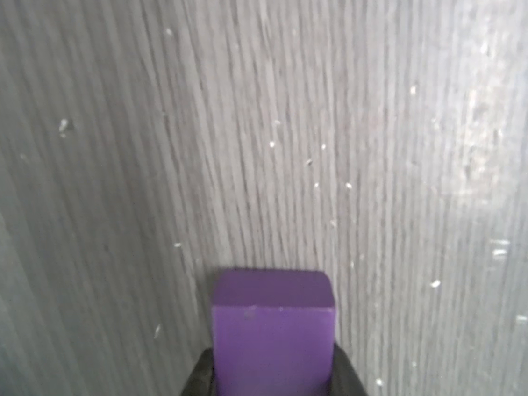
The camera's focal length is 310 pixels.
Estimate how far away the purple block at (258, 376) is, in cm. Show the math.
Physical size: about 2.9 cm
Opposite edges: (216, 376), (330, 376)
Size in the image = 330 - 216 = 114 px
Distance from the camera = focal length * physical size / size in the image = 310 * 2.9 / 114 = 7.9 cm
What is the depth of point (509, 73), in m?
0.07
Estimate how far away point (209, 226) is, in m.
0.08
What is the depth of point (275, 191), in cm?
7.9
